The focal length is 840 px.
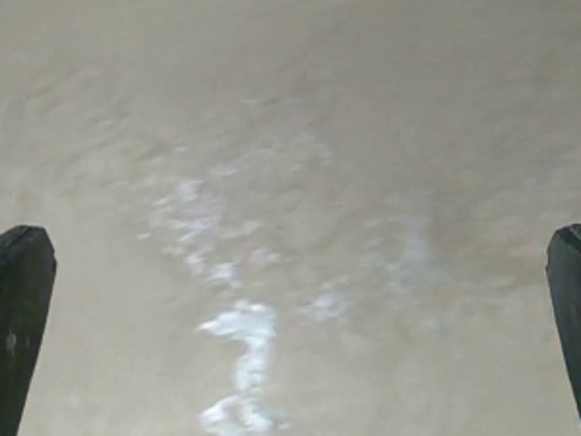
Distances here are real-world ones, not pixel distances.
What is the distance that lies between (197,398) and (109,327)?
52mm

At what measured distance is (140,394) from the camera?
1.195ft

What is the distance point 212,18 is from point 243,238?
101 mm

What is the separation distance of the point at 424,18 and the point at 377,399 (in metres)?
0.15

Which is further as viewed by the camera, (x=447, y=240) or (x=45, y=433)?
(x=45, y=433)

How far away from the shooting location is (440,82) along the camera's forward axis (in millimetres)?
331

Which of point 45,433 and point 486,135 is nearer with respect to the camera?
point 486,135

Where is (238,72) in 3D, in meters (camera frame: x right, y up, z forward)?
(-0.023, 0.064, 0.366)

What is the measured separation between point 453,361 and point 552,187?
74 millimetres

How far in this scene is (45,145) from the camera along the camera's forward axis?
400 mm

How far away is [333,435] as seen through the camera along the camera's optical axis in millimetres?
331

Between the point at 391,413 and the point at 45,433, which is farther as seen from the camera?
the point at 45,433

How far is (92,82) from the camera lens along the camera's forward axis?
39.4 centimetres

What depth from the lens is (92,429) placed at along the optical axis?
0.37 m

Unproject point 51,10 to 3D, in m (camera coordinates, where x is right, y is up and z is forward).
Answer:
(-0.118, 0.102, 0.409)

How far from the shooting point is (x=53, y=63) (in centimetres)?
40.4

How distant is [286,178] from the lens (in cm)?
35.1

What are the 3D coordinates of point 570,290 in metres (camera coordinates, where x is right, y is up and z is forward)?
(0.047, -0.012, 0.140)

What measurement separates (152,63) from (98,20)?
4.0 centimetres

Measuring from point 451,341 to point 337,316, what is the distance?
0.05m

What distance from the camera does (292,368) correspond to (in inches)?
13.39
